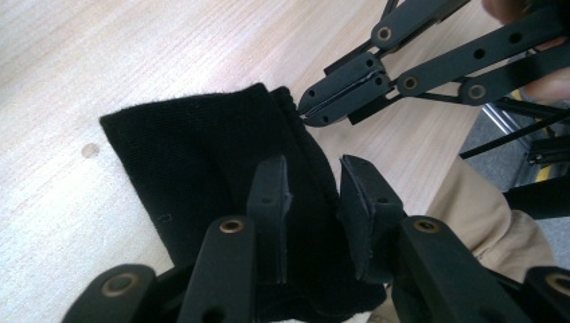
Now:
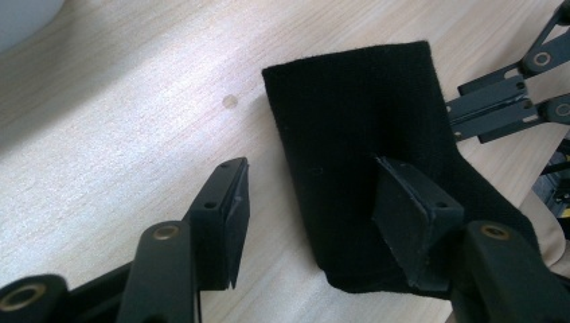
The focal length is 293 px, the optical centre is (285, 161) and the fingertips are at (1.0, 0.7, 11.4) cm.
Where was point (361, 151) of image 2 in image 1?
[207, 189]
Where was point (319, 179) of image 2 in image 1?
[171, 226]
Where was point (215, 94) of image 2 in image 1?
[72, 146]
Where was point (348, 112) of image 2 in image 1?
[182, 157]
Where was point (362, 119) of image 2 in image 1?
[198, 161]
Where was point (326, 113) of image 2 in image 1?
[161, 161]
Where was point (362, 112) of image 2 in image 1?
[196, 155]
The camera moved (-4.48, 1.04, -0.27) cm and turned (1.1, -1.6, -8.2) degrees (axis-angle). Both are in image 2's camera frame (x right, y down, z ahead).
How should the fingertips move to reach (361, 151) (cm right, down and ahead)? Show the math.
Match in image 1: (207, 189)
Lens distortion: small
With the camera's turn undone = (207, 189) rotated by (-1.1, 1.6, 8.2) degrees = (212, 184)
Parallax in x = 212 - 361 = -149 px
Pixels from centre = 212 - 285 = -73 px
Depth = (focal length × move right - pixels from centre × move ahead) / parallax = (293 × (-4.48) - (-73) × (-0.27)) / (-149) = (-1312.64 - 19.71) / (-149) = -1332.35 / (-149) = 8.9 cm
Right of the camera = (x - centre x) × depth / focal length = (361 - 285) × 8.9 / 293 = 2.3 cm
Down from the camera = (y - centre y) × depth / focal length = (151 - 161) × 8.9 / 293 = -0.3 cm
Offset = (right, down, depth) - fingertips = (2.3, -0.3, 8.9) - (1.0, 0.7, 11.4) = (1.3, -1.0, -2.5) cm
Between the fingers? maybe
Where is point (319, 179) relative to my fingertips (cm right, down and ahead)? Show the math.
Match in image 1: (171, 226)
Lens distortion: small
With the camera's turn undone = (171, 226) rotated by (-1.1, 1.6, 8.2) degrees = (171, 215)
Parallax in x = 171 - 319 = -148 px
Pixels from centre = 171 - 285 = -114 px
Depth = (focal length × move right - pixels from centre × move ahead) / parallax = (293 × (-4.48) - (-114) × (-0.27)) / (-148) = (-1312.64 - 30.78) / (-148) = -1343.42 / (-148) = 9.1 cm
Right of the camera = (x - centre x) × depth / focal length = (319 - 285) × 9.1 / 293 = 1.1 cm
Down from the camera = (y - centre y) × depth / focal length = (179 - 161) × 9.1 / 293 = 0.6 cm
Offset = (right, down, depth) - fingertips = (1.1, 0.6, 9.1) - (1.0, 0.7, 11.4) = (0.1, -0.1, -2.3) cm
Between the fingers? yes
